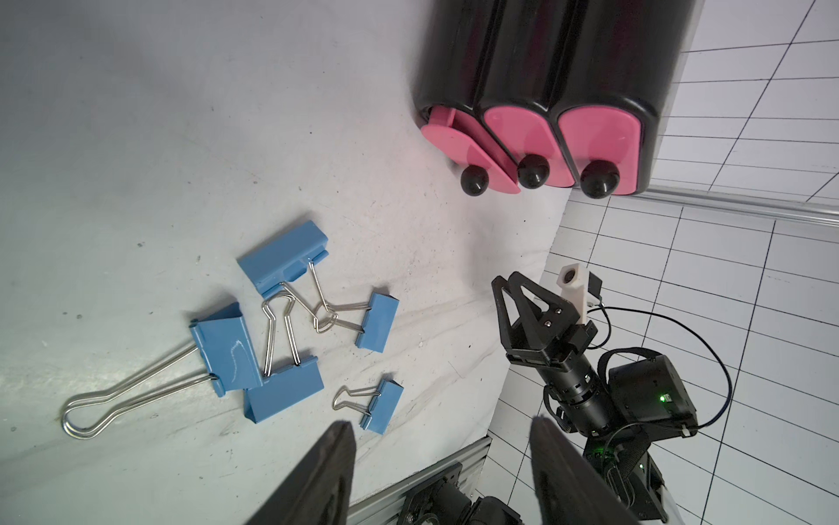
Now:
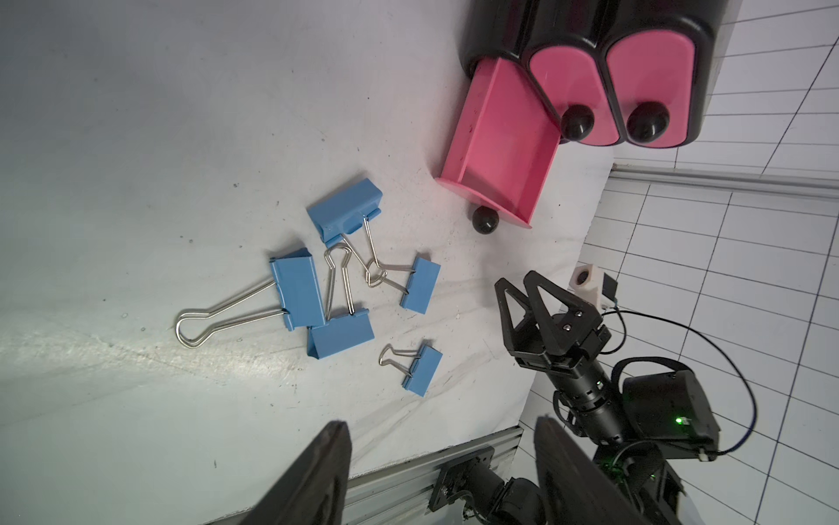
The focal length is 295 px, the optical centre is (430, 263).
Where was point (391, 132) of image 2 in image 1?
[339, 167]
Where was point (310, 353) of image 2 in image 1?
[246, 415]
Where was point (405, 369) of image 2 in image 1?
[363, 408]
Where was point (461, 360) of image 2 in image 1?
[425, 386]
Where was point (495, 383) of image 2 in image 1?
[462, 400]
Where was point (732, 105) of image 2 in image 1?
[683, 128]
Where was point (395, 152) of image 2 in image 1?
[344, 187]
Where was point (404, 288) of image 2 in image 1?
[359, 326]
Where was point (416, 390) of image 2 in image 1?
[375, 428]
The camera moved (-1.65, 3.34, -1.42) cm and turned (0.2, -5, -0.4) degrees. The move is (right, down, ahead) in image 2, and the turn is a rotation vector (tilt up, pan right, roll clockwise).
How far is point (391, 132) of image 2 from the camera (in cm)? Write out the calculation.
Same point in image 1: (339, 167)
Lens distortion: small, but non-square pixels can throw off triangulation
Estimated depth ≈ 24.3 cm
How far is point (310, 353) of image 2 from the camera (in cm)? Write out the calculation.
Same point in image 1: (246, 415)
Lens distortion: small, but non-square pixels can throw off triangulation
Estimated depth ≈ 23.2 cm
